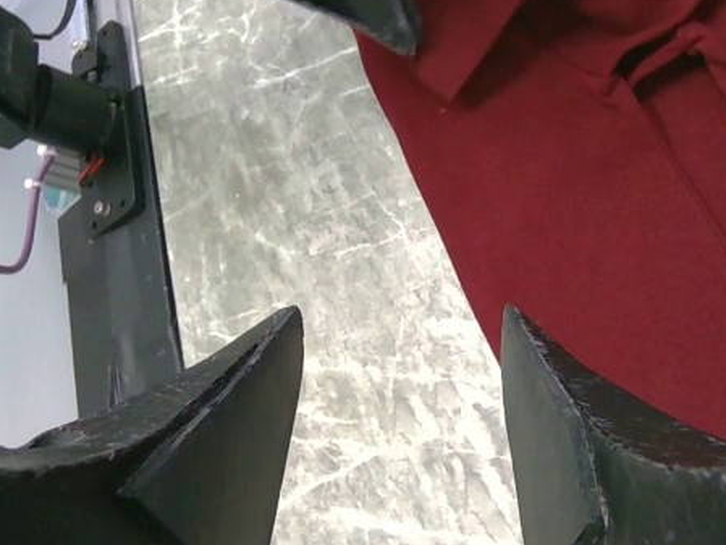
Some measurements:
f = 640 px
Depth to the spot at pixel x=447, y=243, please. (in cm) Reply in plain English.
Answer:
Close to 33.8cm.
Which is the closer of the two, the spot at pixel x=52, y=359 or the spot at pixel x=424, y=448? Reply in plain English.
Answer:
Should be the spot at pixel x=424, y=448.
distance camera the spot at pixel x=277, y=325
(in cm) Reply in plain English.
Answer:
The spot at pixel x=277, y=325 sits about 13.4cm away.
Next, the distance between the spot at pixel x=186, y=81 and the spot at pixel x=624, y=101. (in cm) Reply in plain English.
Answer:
About 36.2cm, straight-line.
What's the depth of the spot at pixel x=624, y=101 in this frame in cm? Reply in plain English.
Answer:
Around 28.4cm.
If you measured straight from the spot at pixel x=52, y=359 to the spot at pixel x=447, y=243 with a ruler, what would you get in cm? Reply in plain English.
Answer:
Roughly 39.1cm in a straight line.
